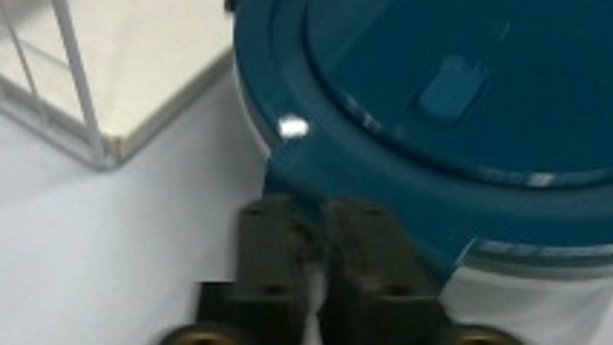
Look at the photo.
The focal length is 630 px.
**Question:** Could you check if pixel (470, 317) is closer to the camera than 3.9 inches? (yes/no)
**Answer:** No.

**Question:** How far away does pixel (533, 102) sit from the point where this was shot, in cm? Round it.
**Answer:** About 17 centimetres.

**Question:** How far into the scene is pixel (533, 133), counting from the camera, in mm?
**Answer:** About 160 millimetres.

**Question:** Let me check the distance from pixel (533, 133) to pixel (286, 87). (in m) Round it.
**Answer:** About 0.06 metres.

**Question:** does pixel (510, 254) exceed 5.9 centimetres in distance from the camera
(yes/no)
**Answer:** Yes.

